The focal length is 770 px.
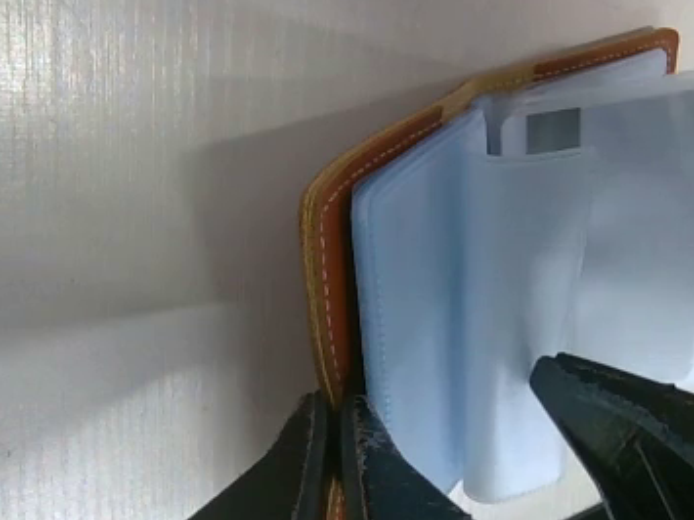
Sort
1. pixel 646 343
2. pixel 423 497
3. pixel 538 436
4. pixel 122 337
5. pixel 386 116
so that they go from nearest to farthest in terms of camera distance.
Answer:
pixel 423 497 < pixel 122 337 < pixel 386 116 < pixel 538 436 < pixel 646 343

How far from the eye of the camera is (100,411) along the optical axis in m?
0.15

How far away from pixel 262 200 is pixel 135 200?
0.03m

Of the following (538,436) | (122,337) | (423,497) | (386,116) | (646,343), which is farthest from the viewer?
(646,343)

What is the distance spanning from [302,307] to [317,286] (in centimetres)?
3.5

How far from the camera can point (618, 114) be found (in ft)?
0.64

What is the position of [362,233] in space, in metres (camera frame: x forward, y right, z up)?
(0.138, 0.002, 0.004)

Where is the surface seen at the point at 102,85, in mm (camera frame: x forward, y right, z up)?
(132, -41, 29)

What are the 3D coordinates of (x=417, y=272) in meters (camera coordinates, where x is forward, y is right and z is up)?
(0.156, 0.014, -0.003)

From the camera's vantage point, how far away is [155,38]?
135 mm

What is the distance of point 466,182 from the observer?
0.571ft

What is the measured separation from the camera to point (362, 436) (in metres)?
0.12

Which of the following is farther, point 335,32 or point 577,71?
point 577,71

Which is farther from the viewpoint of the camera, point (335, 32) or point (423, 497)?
point (335, 32)

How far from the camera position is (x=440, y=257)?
167 millimetres

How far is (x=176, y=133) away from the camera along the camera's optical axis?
0.467ft

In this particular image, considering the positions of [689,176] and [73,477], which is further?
[689,176]

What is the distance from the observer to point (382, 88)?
0.551 ft

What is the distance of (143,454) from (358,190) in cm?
7.1

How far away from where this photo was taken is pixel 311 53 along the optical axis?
15.5 cm

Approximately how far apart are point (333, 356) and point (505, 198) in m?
0.06

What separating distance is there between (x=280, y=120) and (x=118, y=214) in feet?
0.12

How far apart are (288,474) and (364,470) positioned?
0.01 m
